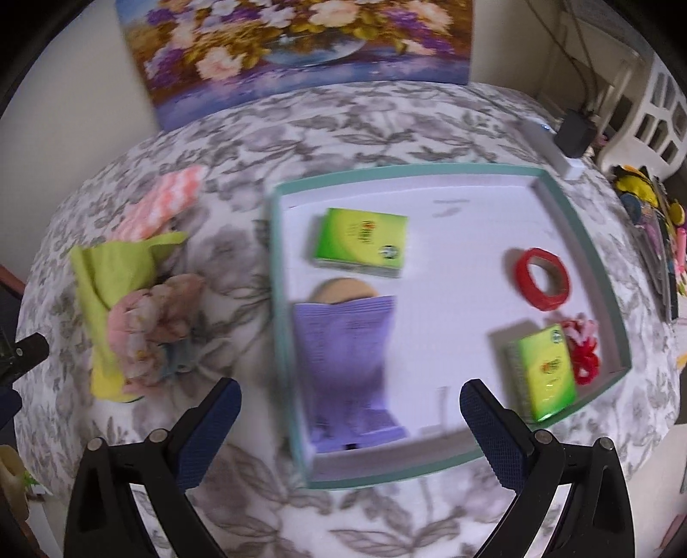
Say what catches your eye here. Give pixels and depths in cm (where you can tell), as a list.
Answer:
- red ring-shaped tape roll (543, 279)
- coral-and-white chevron-patterned cloth (171, 202): 15.2 cm
- tan round disc (343, 288): 17.8 cm
- lilac crinkled plastic pouch (348, 365): 14.1 cm
- glossy green rectangular tissue pack (360, 243): 18.1 cm

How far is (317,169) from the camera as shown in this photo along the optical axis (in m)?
0.25

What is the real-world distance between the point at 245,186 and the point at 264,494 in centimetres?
28.7

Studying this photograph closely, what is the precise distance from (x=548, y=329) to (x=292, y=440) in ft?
0.61

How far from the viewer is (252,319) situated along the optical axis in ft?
0.64

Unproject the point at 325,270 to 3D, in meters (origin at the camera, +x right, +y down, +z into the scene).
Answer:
(-0.017, -0.024, 0.202)

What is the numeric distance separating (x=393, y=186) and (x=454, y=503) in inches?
10.44

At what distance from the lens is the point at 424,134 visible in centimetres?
26.5

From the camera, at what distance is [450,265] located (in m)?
0.20

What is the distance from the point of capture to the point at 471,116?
0.918ft

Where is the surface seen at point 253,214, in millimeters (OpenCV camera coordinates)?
(-90, -84, 232)

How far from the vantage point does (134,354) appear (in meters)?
0.13

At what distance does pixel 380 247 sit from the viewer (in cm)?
17.9

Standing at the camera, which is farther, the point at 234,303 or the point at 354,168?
the point at 354,168

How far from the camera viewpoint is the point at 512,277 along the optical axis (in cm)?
19.0

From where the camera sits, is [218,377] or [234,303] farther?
[234,303]

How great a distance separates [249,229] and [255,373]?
0.13 meters

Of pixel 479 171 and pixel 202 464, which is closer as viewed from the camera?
pixel 202 464
